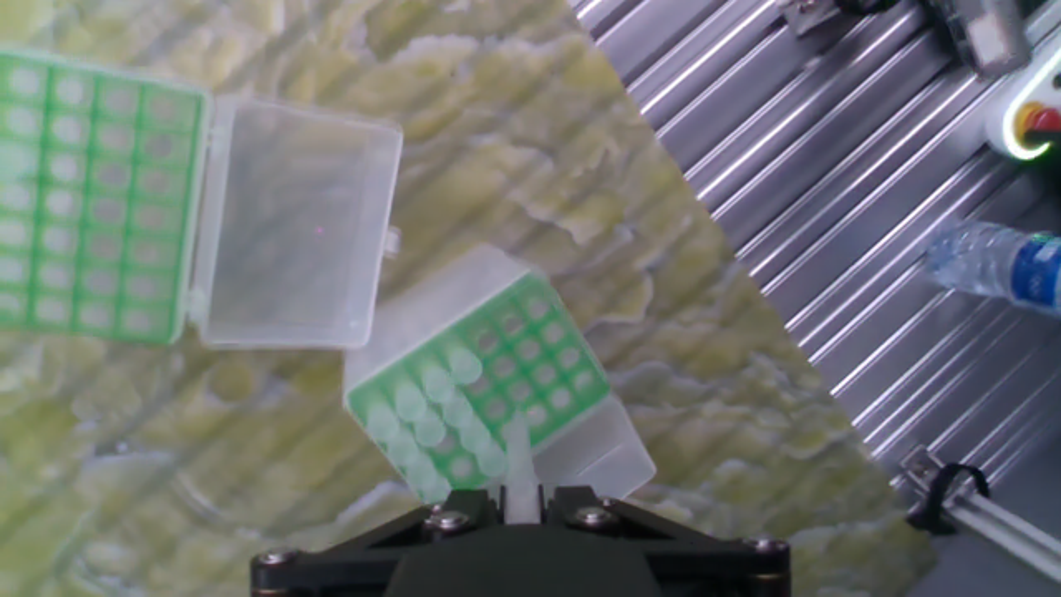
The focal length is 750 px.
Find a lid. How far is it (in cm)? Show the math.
Pixel: (282, 151)
Endpoints: (202, 217), (384, 245)
Span in pixels = √((384 - 202)² + (245 - 217)²) = 184 px
Actual span ≈ 9.6 cm
Distance = focal length × actual span / span in pixels = 750 × 9.6 / 184 = 39.1 cm
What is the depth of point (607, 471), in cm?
49.6
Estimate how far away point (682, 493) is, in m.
0.620
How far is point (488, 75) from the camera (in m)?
0.502
